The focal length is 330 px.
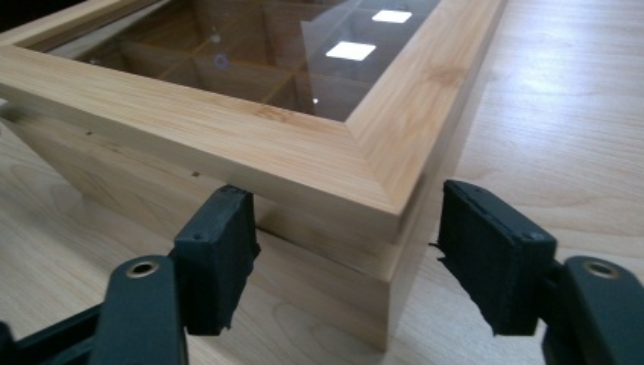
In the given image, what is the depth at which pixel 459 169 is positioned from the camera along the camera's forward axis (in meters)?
0.202

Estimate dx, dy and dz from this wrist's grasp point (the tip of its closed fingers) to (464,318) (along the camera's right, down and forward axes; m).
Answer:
(0.056, 0.055, 0.036)

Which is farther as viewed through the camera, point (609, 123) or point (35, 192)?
point (35, 192)

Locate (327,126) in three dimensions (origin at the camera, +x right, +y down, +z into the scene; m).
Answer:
(0.001, -0.014, 0.082)

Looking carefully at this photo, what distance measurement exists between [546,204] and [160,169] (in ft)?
0.628

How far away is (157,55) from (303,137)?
0.164 meters

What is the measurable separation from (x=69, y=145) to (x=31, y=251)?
0.104 metres

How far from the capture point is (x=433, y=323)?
0.489ft

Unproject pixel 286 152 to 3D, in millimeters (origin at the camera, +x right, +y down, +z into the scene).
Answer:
(-8, -7, 77)

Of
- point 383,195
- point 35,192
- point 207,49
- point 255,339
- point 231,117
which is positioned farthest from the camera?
point 35,192

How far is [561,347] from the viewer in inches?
2.45

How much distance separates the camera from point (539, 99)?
0.759 ft

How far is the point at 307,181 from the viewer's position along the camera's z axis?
0.070 m

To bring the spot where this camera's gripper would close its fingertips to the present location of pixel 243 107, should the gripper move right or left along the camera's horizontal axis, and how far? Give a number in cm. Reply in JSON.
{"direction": "left", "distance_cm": 3.0}

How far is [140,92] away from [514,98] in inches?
9.42

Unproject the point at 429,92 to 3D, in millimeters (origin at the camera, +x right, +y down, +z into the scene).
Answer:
(29, -24, 89)

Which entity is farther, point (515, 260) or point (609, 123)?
point (609, 123)

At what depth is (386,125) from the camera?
0.264 ft

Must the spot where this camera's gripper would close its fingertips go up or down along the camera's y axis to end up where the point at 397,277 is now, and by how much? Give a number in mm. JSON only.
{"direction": "down", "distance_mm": 18}

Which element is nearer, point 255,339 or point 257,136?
point 257,136

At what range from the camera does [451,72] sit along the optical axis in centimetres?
9.4

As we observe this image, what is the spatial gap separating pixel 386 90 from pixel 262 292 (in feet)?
0.403

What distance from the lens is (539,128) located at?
0.214 m

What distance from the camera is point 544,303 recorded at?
6.8 centimetres

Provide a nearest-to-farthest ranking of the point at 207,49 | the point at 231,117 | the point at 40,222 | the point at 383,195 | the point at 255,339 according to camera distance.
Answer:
the point at 383,195, the point at 231,117, the point at 255,339, the point at 207,49, the point at 40,222

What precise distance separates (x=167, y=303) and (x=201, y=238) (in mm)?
15

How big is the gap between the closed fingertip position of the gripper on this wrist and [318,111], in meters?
0.049
